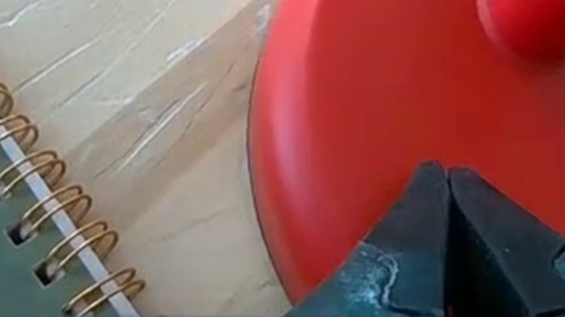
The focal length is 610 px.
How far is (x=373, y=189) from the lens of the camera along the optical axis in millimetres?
112

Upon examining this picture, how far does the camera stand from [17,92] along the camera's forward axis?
0.128 m

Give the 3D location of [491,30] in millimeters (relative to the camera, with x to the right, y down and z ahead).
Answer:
(45, -27, 122)

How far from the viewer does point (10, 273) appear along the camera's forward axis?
0.120 metres

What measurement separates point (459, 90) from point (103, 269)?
7.6 centimetres

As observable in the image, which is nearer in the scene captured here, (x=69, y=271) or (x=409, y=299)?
(x=409, y=299)

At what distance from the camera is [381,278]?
6.6 cm

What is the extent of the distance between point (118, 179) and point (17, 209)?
18mm

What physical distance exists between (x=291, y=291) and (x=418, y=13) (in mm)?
61

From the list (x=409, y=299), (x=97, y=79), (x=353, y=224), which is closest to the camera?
(x=409, y=299)

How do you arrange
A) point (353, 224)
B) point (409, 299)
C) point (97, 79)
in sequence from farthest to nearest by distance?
point (97, 79), point (353, 224), point (409, 299)

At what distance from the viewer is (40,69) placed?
0.428ft

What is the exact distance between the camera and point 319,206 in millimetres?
112

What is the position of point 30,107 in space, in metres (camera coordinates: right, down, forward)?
(-0.048, -0.011, 0.128)

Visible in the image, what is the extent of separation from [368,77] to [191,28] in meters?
0.044

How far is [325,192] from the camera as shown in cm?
11.2

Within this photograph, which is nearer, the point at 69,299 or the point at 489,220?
the point at 489,220

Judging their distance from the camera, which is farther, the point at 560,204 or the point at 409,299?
the point at 560,204

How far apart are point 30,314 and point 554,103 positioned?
0.108 meters

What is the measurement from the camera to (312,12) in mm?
121

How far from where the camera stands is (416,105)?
11.7cm

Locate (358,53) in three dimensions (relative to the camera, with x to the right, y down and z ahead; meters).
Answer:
(0.015, -0.021, 0.119)
